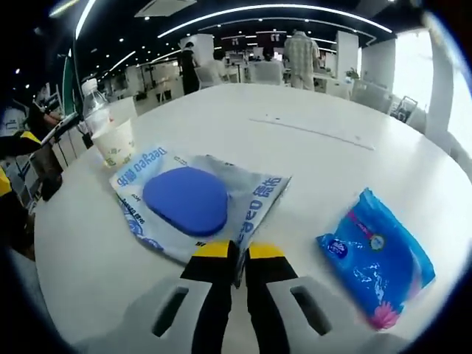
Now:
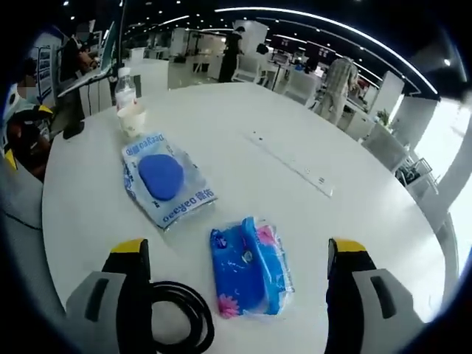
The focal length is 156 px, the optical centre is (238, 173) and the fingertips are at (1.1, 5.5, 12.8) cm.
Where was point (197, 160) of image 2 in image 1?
[225, 159]
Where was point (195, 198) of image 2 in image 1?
[257, 198]
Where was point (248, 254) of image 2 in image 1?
[376, 239]
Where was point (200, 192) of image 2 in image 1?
[260, 186]
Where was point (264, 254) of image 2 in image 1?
[397, 224]
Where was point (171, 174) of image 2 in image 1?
[202, 189]
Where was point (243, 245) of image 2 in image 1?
[365, 234]
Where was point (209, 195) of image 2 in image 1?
[275, 182]
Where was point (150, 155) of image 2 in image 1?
[154, 176]
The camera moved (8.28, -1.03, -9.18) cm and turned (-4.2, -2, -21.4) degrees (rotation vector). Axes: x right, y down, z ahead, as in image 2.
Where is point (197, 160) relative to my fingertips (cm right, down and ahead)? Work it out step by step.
In image 1: (225, 159)
Lens distortion: small
With the camera's turn undone = (225, 159) rotated by (4.2, 2, 21.4) degrees = (238, 145)
Shift in x = 238 - 197 = 41 px
Pixels from centre = 238 - 238 = 0 px
Depth = (focal length × move right - pixels from centre × move ahead) / shift = (156 × 8.28 - 0 × (-9.18)) / 41 = (1291.68 - 0) / 41 = 1291.68 / 41 = 31.5 cm
Right of the camera ≈ -8.4 cm
Down from the camera ≈ -2.8 cm
From the fingertips = (right, down, depth) - fingertips = (-8.4, -2.8, 31.5) - (1.1, 5.5, 12.8) = (-9.5, -8.3, 18.7) cm
Would the fingertips close on that exact spot? no
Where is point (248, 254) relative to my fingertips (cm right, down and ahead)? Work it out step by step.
In image 1: (376, 239)
Lens distortion: too large to triangulate
Depth by eye ≈ 17.9 cm
Right of the camera ≈ 1.4 cm
Down from the camera ≈ 10.2 cm
From the fingertips = (right, down, depth) - fingertips = (1.4, 10.2, 17.9) - (1.1, 5.5, 12.8) = (0.3, 4.7, 5.1) cm
Would the fingertips close on that exact spot? no
